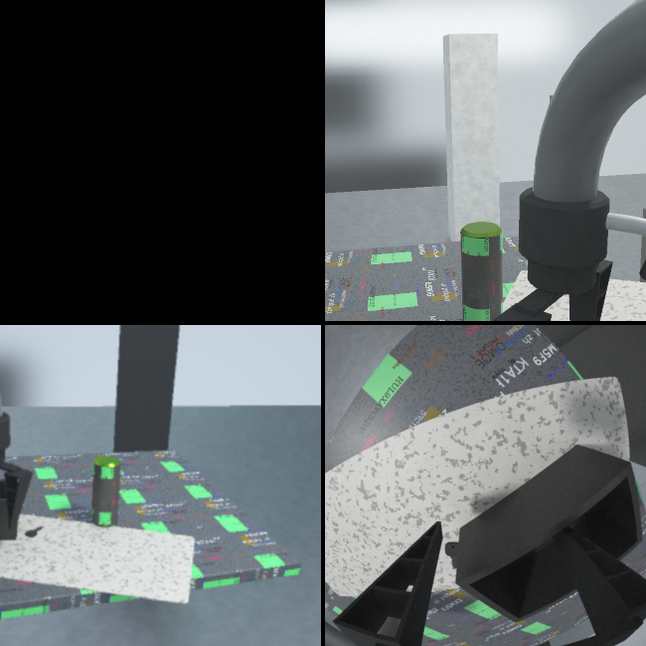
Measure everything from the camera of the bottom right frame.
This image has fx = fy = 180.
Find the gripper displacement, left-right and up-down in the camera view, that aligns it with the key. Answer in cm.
4.8 centimetres to the left, 6.0 centimetres down

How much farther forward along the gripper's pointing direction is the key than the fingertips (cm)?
4.0 centimetres

